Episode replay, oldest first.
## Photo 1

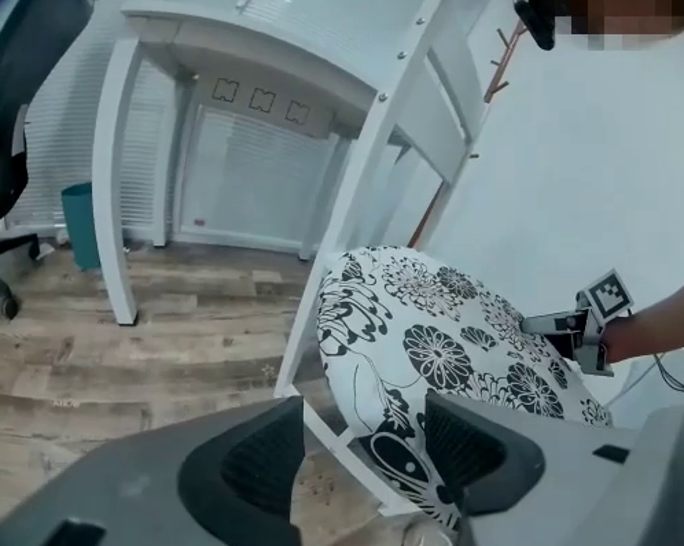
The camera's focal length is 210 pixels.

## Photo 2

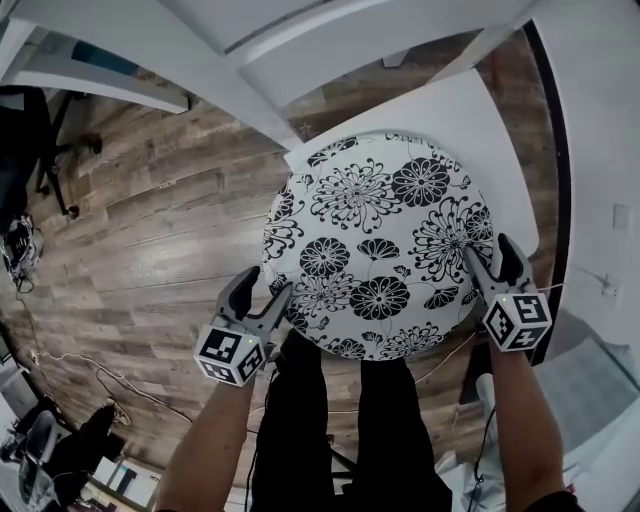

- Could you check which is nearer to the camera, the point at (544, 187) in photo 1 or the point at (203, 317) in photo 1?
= point at (203, 317) in photo 1
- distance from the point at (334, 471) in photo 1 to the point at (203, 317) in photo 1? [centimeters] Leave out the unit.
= 57.3
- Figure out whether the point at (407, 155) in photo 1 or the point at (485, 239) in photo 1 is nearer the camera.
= point at (485, 239) in photo 1
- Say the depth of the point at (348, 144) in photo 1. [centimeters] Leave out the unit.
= 98.1
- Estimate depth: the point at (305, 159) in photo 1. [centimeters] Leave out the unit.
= 94.8
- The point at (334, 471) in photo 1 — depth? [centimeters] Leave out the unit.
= 35.3
